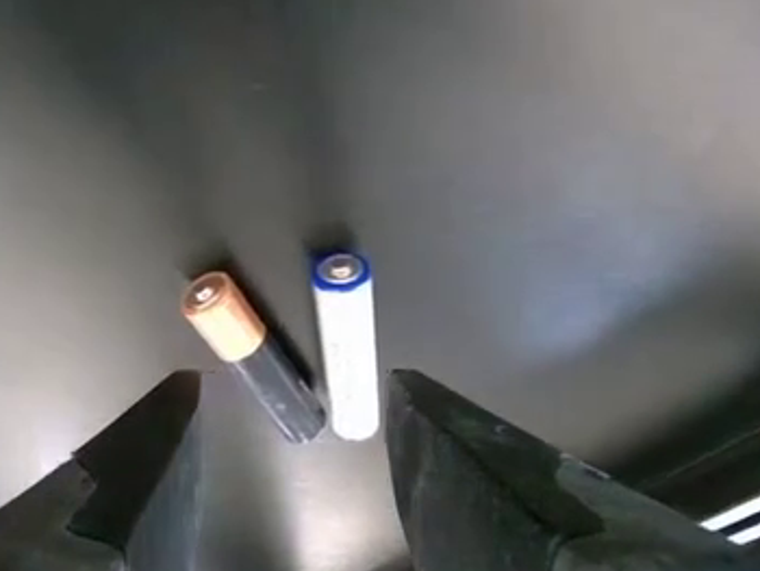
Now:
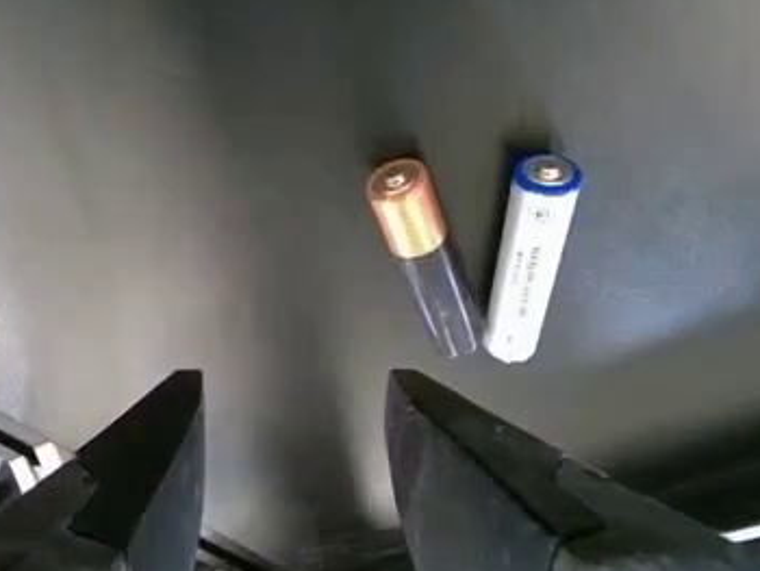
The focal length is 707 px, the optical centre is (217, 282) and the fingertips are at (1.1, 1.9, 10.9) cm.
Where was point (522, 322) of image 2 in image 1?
[351, 404]
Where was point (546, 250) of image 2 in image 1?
[356, 339]
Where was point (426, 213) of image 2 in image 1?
[240, 319]
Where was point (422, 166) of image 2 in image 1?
[227, 276]
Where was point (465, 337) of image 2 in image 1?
[308, 423]
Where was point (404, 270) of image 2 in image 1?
[234, 372]
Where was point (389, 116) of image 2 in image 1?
[193, 235]
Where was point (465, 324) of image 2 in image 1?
[306, 411]
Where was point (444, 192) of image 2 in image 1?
[261, 294]
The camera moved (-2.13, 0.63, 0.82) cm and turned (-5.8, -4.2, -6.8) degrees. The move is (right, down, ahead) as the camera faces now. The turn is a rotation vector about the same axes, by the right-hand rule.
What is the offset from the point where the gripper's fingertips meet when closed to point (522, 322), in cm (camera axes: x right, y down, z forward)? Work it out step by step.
In image 1: (351, 404)
Lens distortion: small
Corrected for the turn = (351, 404) rotated by (5.8, 4.2, 6.8) degrees = (392, 351)
Shift in x = 392 - 522 = -130 px
Pixels from centre = 392 - 217 = 175 px
Depth = (focal length * move right - pixels from centre * move ahead) / shift = (707 * (-2.13) - 175 * 0.82) / (-130) = (-1505.91 - 143.5) / (-130) = -1649.41 / (-130) = 12.7 cm
Right of the camera = (x - centre x) * depth / focal length = (522 - 217) * 12.7 / 707 = 5.5 cm
Down from the camera = (y - centre y) * depth / focal length = (322 - 282) * 12.7 / 707 = 0.7 cm
From the fingertips = (right, down, depth) - fingertips = (5.5, 0.7, 12.7) - (1.1, 1.9, 10.9) = (4.4, -1.2, 1.8) cm
Is that point where the fingertips would close? no
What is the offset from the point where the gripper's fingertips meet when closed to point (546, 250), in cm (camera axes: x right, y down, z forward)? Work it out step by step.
In image 1: (356, 339)
Lens distortion: small
Corrected for the turn = (356, 339) rotated by (5.8, 4.2, 6.8) degrees = (406, 287)
Shift in x = 406 - 546 = -140 px
Pixels from centre = 406 - 217 = 189 px
Depth = (focal length * move right - pixels from centre * move ahead) / shift = (707 * (-2.13) - 189 * 0.82) / (-140) = (-1505.91 - 154.98) / (-140) = -1660.89 / (-140) = 11.9 cm
Right of the camera = (x - centre x) * depth / focal length = (546 - 217) * 11.9 / 707 = 5.5 cm
Down from the camera = (y - centre y) * depth / focal length = (250 - 282) * 11.9 / 707 = -0.5 cm
From the fingertips = (right, down, depth) - fingertips = (5.5, -0.5, 11.9) - (1.1, 1.9, 10.9) = (4.4, -2.4, 1.0) cm
Is that point where the fingertips would close? no
